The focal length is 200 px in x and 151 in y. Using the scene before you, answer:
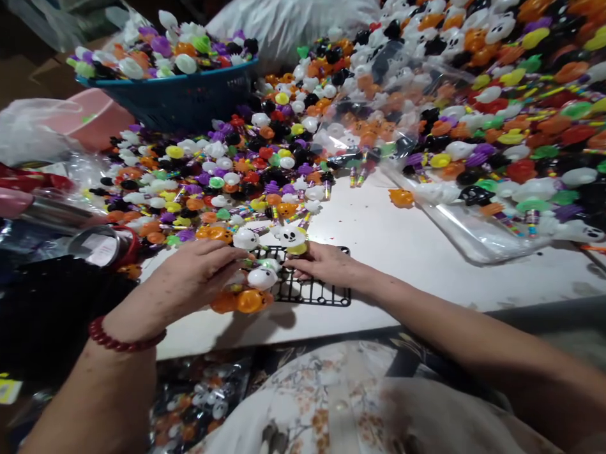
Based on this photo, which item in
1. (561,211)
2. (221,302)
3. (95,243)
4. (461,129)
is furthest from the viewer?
(95,243)

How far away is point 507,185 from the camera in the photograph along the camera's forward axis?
0.324 metres

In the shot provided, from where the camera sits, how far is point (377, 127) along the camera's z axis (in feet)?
1.565

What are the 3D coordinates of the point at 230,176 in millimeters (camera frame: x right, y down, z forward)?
(-146, -135, 405)

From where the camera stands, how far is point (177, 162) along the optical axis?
0.437 metres

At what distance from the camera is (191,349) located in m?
0.337

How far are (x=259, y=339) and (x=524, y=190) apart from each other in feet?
1.679

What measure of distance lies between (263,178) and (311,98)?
12.01 inches

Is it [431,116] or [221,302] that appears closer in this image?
[221,302]

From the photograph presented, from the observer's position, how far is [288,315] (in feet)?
1.087

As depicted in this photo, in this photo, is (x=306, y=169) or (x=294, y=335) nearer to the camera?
(x=294, y=335)

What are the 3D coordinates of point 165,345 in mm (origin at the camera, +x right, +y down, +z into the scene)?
(-233, 268, 343)

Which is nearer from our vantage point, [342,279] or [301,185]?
[342,279]

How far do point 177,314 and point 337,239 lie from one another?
27.8 cm

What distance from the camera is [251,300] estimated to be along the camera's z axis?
0.234 m

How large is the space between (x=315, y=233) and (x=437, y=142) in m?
0.319

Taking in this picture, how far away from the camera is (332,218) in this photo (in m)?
0.404

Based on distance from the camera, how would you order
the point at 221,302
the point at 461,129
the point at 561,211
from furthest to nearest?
the point at 461,129
the point at 561,211
the point at 221,302

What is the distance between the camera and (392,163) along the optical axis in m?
0.381

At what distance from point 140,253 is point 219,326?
276mm

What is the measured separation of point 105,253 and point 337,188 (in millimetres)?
548

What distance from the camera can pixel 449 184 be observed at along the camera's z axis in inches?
15.12

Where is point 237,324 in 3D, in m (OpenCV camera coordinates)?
(-0.111, 0.220, 0.345)
